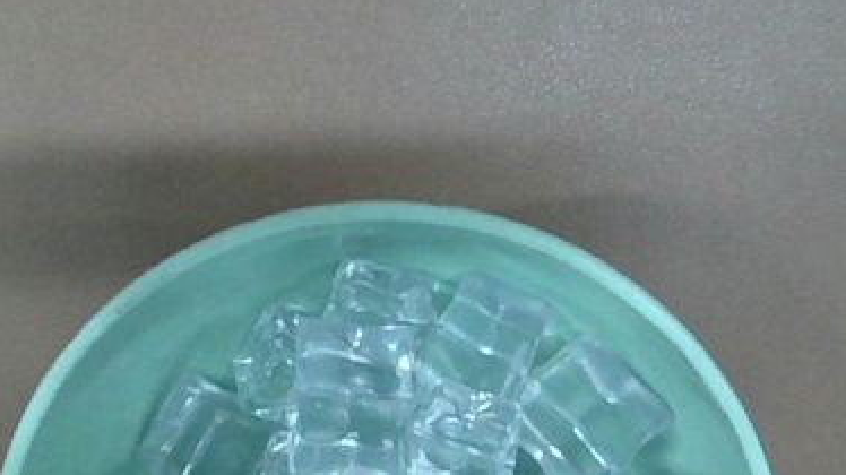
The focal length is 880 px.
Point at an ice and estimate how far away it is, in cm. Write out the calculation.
Pixel: (591, 412)
Endpoints: (537, 371), (626, 465)
Apparent size = sqrt((626 - 537)**2 + (465 - 371)**2) = 129 px
True size ~ 2.5 cm
Distance = focal length * true size / apparent size = 880 * 2.5 / 129 = 17.1 cm
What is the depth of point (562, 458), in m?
0.172
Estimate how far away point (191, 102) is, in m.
0.187
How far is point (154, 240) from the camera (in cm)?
19.2
